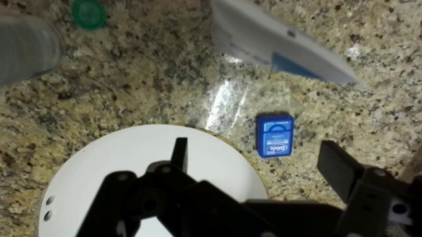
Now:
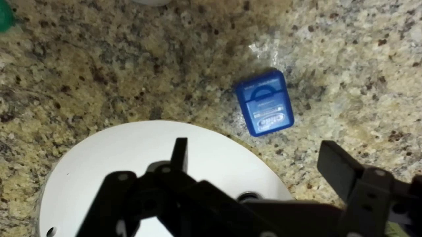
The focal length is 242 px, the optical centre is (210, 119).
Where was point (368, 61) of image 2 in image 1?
[346, 123]
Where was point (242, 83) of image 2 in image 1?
[265, 118]
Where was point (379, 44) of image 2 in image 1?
[356, 114]
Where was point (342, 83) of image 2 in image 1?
[327, 133]
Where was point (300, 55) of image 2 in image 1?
[306, 108]
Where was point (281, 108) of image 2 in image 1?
[286, 141]
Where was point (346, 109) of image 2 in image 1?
hidden
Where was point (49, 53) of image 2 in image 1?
[124, 56]
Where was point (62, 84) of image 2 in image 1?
[125, 82]
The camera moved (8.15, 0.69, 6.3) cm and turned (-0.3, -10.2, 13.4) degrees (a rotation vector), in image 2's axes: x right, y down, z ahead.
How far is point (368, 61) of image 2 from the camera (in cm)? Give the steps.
Same point in image 1: (346, 123)
Lens distortion: small
With the camera's turn undone = (346, 123) rotated by (0.3, 10.2, -13.4) degrees = (406, 81)
Shift in x = 406 - 368 = 38 px
Pixels from centre = 406 - 210 = 196 px
Depth = (focal length · move right - pixels from centre · move ahead) / shift = (242 · 8.15 - 196 · 6.3) / 38 = (1972.3 - 1234.8) / 38 = 737.5 / 38 = 19.4 cm
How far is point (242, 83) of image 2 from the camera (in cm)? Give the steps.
Same point in image 1: (265, 118)
Lens distortion: small
With the camera's turn undone = (265, 118) rotated by (0.3, 10.2, -13.4) degrees = (310, 98)
Shift in x = 310 - 242 = 68 px
Pixels from centre = 310 - 210 = 100 px
Depth = (focal length · move right - pixels from centre · move ahead) / shift = (242 · 8.15 - 100 · 6.3) / 68 = (1972.3 - 630) / 68 = 1342.3 / 68 = 19.7 cm
